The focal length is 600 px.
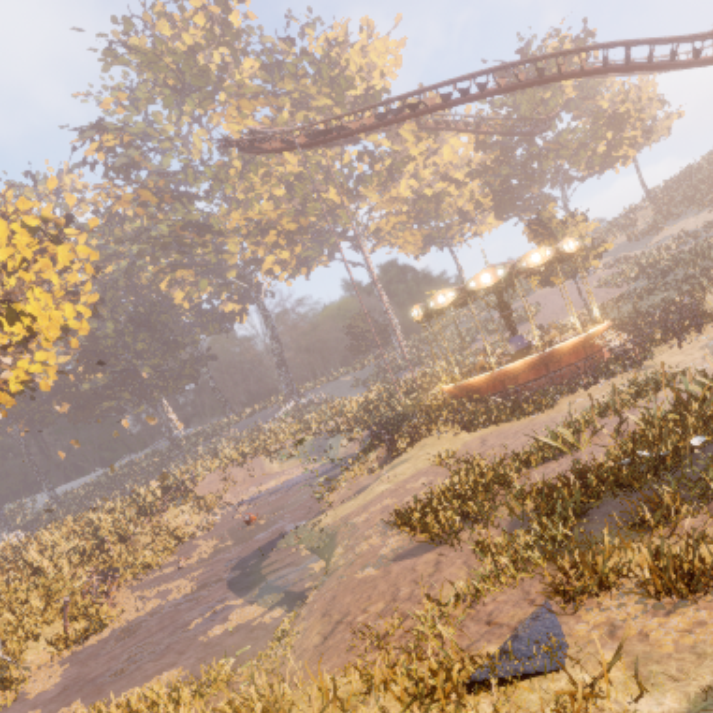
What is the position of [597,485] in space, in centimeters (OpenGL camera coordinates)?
(360, -195, -855)

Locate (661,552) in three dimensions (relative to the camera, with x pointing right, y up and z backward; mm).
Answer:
(2889, -1866, -5310)

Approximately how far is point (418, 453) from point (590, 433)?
7.47m

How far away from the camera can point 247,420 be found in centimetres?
7373

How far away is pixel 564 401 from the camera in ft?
59.8

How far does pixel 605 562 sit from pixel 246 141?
37923 mm

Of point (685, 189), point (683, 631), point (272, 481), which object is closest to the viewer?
point (683, 631)

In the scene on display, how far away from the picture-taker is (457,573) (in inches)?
308

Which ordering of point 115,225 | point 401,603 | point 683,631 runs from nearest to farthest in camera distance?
point 683,631 → point 401,603 → point 115,225

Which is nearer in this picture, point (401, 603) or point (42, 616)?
point (401, 603)

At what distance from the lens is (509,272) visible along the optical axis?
921 inches

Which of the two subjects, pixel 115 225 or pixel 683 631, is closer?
pixel 683 631

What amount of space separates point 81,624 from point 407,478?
977 centimetres

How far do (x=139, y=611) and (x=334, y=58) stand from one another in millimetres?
54899

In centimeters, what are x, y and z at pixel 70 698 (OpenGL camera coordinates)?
(-541, -650, -1085)

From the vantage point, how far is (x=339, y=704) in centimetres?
512

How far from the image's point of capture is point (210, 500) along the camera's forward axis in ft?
105

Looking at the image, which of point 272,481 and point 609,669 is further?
point 272,481

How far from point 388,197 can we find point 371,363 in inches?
790

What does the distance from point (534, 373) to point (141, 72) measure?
56453mm

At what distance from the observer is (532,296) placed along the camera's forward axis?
61.4 m

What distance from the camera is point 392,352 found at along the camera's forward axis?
6976 centimetres

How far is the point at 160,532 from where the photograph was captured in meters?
27.9
